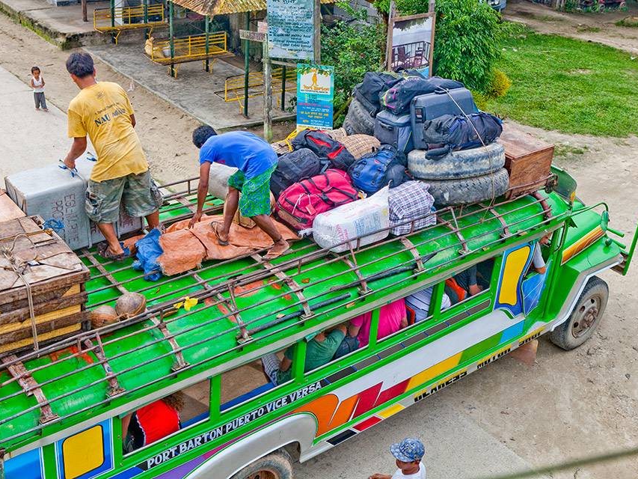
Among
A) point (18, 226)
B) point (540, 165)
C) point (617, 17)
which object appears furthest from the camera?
point (617, 17)

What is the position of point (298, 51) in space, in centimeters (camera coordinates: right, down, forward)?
(-35, -315, 1103)

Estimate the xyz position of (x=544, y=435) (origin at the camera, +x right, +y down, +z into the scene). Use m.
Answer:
(2.18, 1.88, 6.30)

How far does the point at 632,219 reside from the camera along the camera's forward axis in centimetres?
1025

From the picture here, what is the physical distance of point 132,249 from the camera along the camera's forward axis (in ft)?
16.6

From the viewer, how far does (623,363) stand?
288 inches

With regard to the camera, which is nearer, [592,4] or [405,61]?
[405,61]

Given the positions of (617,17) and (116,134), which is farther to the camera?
(617,17)

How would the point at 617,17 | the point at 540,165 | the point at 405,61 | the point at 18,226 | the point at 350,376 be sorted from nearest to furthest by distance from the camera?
the point at 18,226 < the point at 350,376 < the point at 540,165 < the point at 405,61 < the point at 617,17

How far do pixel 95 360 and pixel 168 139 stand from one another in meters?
9.02

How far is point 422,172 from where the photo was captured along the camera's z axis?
18.7ft

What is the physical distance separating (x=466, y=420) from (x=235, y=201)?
3.17 m

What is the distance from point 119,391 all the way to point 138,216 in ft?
5.92

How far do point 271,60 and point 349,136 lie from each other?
5603 millimetres

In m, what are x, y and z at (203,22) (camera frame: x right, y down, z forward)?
(-3.10, -5.85, 17.80)

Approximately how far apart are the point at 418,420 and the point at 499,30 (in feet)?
28.8

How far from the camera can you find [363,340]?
5255mm

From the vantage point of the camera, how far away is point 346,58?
1158 centimetres

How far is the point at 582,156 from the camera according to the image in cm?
1254

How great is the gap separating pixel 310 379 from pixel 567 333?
3.65 m

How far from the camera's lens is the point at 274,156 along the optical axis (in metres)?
5.41

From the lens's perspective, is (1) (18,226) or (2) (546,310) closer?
(1) (18,226)

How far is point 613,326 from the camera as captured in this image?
26.0 ft
